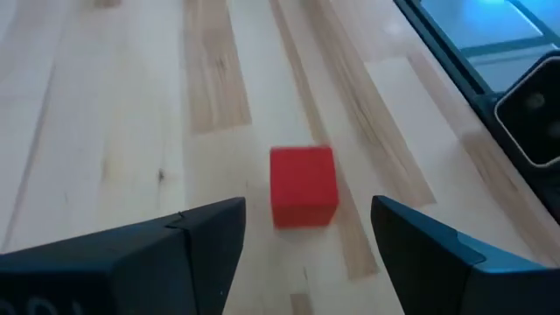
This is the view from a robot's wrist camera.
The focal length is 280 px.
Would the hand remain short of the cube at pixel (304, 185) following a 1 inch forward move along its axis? No.
